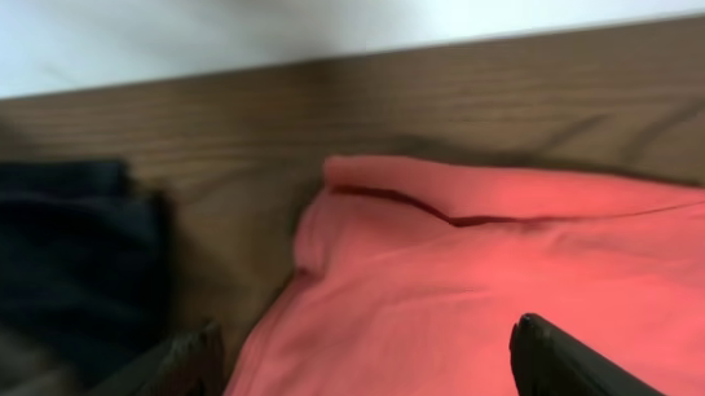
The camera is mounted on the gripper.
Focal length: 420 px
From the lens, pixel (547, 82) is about 26.2 cm away.
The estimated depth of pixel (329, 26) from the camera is 23.6 cm.
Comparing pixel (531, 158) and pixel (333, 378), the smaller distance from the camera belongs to pixel (333, 378).
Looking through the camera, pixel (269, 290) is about 22.2 cm away.
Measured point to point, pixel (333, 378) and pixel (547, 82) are 21.8 cm apart.
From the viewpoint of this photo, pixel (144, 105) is 25.0 cm away.
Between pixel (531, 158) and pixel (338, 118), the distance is 11.8 cm.
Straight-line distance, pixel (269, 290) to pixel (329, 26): 14.9 cm.
